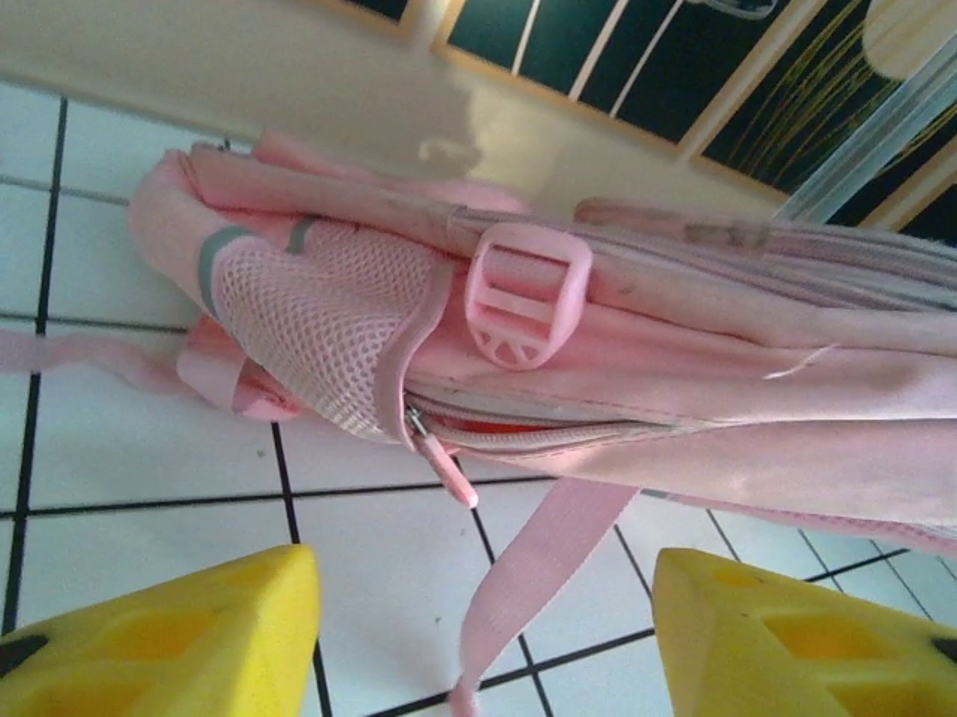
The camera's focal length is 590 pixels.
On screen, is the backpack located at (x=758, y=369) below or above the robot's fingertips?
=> above
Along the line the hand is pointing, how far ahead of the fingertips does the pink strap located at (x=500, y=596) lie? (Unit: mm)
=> 88 mm
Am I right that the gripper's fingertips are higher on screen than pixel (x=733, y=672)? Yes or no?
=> yes
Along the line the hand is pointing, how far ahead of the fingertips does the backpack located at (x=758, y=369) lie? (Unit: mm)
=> 55 mm
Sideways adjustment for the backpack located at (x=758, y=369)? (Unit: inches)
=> right 2.6 in
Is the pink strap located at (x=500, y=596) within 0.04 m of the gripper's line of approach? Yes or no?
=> no
